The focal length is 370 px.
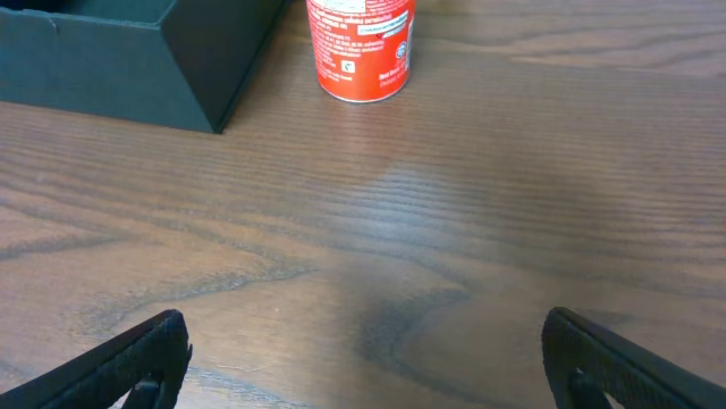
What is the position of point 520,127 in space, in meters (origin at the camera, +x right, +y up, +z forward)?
(0.104, 0.049, 0.238)

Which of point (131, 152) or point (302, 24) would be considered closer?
point (131, 152)

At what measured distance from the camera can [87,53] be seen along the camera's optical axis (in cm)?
19.7

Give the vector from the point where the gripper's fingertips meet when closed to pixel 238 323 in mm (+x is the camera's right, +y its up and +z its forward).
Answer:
(-59, -24, 86)

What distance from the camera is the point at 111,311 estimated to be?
18.4 centimetres

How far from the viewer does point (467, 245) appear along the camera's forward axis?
0.651ft

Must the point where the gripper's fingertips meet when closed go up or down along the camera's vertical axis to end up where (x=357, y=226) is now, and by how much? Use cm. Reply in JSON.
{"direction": "up", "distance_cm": 2.2}

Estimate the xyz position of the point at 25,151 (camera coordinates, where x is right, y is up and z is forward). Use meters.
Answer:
(-0.216, 0.033, 0.236)

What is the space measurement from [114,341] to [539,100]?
264 mm

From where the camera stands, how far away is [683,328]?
0.175 meters

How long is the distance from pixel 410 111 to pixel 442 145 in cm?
3.4

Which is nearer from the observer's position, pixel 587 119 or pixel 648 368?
pixel 648 368

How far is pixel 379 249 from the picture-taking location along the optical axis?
0.651 ft

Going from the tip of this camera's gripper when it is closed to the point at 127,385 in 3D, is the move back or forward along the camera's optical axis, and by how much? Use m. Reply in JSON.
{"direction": "back", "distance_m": 0.021}

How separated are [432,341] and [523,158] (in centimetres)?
12.5

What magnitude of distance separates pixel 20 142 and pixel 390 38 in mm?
249

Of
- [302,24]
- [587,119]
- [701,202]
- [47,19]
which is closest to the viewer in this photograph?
[47,19]

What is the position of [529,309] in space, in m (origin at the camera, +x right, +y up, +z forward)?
(0.084, -0.053, 0.181)

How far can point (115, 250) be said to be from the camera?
0.201m

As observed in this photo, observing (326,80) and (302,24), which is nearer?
(326,80)

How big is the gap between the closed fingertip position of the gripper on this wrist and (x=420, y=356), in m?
0.090

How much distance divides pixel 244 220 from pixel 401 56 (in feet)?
0.452

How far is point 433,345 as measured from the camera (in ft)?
0.570

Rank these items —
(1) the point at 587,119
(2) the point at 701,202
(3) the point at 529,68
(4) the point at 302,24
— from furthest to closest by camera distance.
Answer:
1. (4) the point at 302,24
2. (3) the point at 529,68
3. (1) the point at 587,119
4. (2) the point at 701,202

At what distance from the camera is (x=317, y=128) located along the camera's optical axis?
9.47 inches

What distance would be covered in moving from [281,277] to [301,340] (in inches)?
1.32

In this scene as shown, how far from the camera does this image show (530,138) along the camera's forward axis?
0.234m
